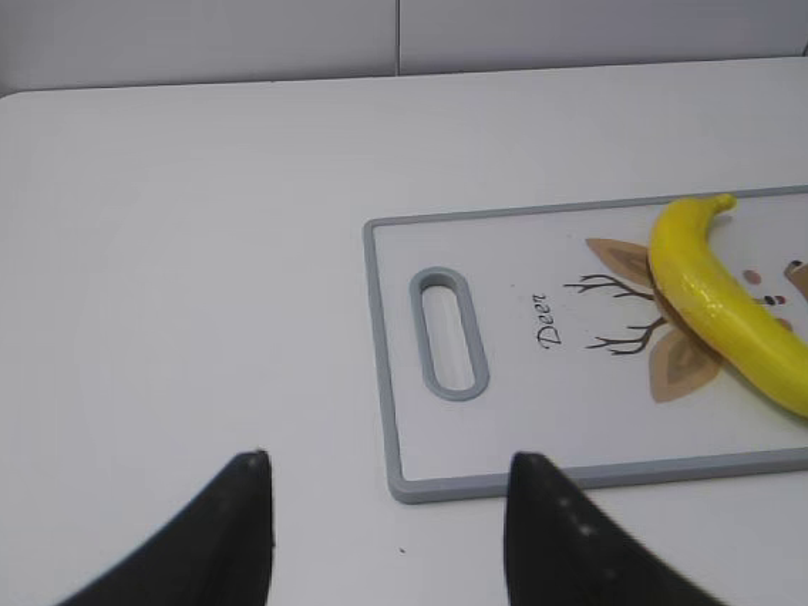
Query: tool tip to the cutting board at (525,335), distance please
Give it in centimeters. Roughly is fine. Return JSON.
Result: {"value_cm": 34}
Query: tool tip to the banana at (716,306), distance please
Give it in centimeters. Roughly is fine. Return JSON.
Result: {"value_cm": 36}
